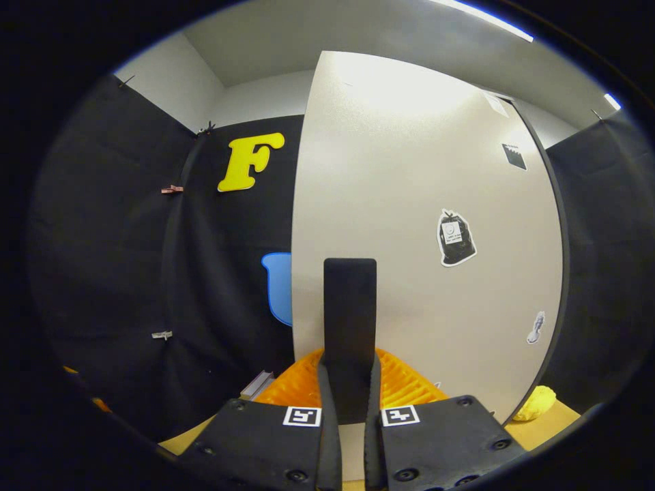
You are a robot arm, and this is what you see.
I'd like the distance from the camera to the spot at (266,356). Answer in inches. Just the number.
26
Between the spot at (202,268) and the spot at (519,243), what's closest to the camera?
spot at (519,243)
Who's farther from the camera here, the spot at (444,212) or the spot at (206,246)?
spot at (206,246)
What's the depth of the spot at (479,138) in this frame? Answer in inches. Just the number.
7
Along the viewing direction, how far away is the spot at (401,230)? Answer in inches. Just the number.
7
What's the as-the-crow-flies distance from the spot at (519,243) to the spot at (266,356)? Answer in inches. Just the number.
32
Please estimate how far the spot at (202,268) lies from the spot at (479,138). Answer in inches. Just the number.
35
